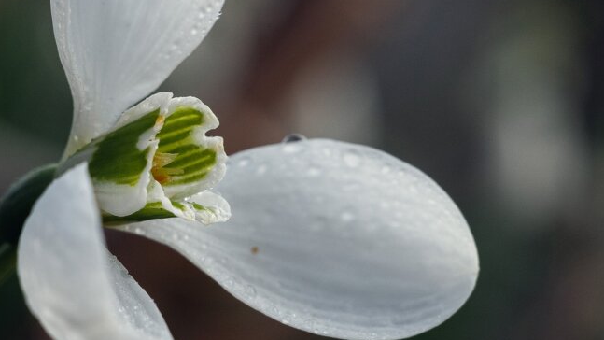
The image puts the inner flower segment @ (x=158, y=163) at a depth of twelve centimetres.
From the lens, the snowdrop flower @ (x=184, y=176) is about eleven centimetres away.
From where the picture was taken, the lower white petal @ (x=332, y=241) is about eleven centimetres away.
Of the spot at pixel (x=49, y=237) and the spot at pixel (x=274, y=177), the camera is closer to the spot at pixel (x=49, y=237).
